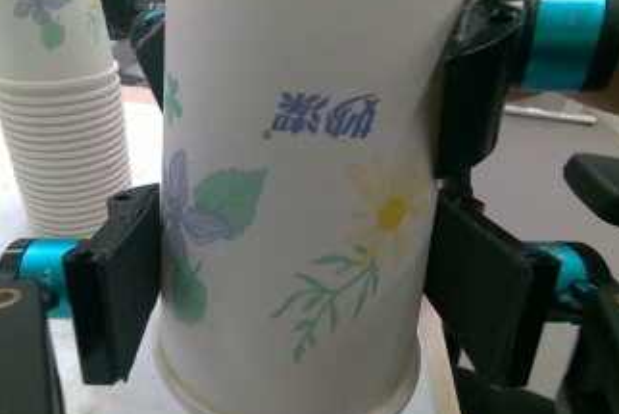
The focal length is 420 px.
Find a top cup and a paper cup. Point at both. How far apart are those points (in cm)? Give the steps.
Top cup: pixel (41, 12), depth ≈ 20.7 cm
Paper cup: pixel (298, 185), depth ≈ 6.9 cm
Difference across the image ≈ 14.7 cm
Depth difference = 20.7 − 6.9 = 13.8 cm
Straight-line distance = √(difference across the image² + depth difference²) = √(14.7² + 13.8²) = 20.2 cm
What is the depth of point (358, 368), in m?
0.08
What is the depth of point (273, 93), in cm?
6.5
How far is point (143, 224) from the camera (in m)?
0.09
